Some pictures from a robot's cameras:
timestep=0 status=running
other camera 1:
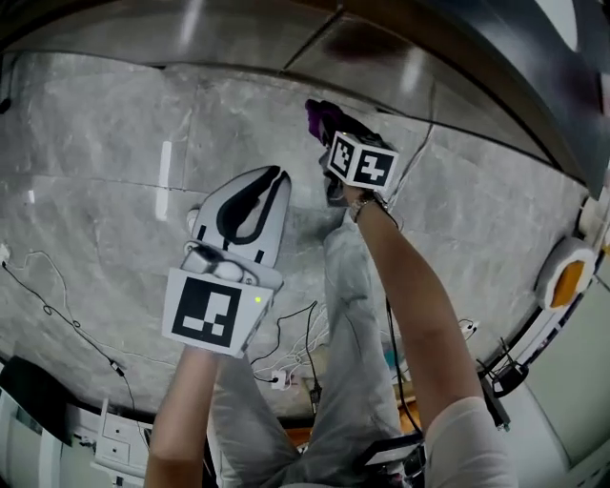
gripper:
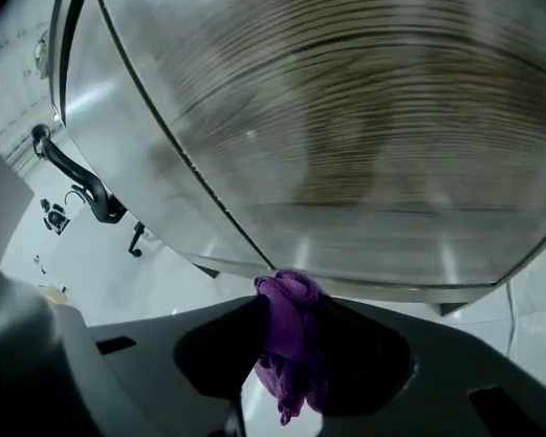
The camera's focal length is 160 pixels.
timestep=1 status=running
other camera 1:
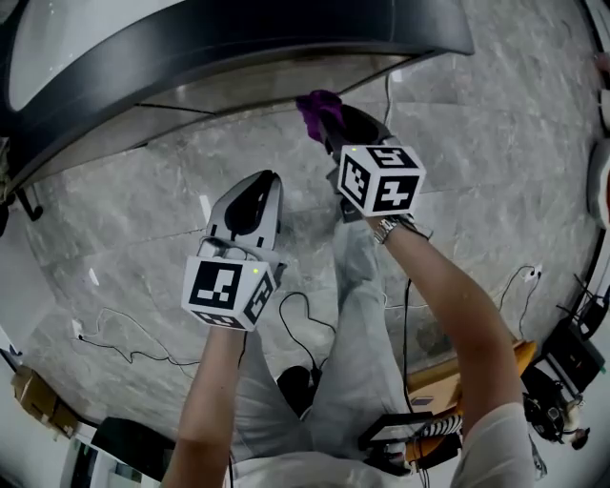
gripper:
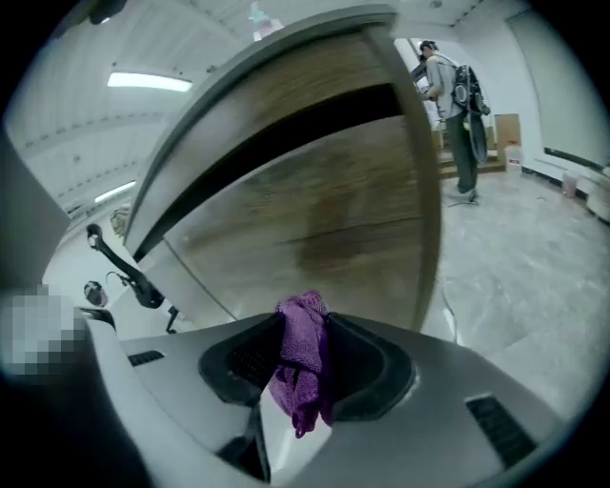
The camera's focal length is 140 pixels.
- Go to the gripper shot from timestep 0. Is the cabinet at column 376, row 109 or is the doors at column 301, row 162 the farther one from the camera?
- The doors is more distant.
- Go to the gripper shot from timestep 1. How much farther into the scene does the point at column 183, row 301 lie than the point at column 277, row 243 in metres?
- Estimated 0.200 metres.
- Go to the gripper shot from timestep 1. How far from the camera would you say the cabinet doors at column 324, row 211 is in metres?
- It's roughly 0.115 metres from the lens.
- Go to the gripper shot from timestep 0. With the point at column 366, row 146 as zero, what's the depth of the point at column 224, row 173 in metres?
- Something like 0.056 metres.
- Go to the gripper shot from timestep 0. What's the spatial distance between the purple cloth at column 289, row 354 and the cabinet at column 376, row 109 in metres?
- Looks like 0.145 metres.
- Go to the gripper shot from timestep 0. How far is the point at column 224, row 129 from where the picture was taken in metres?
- 0.096 metres, roughly.
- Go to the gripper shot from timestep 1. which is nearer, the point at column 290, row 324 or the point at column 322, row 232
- The point at column 290, row 324.
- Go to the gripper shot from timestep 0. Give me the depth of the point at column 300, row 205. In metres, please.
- I'd estimate 0.130 metres.
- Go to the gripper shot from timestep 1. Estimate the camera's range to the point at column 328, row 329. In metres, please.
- I'd estimate 0.098 metres.
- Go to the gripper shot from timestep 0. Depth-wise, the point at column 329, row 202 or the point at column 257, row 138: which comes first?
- The point at column 257, row 138, it seems.
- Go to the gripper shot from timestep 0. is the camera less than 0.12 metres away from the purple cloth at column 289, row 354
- yes
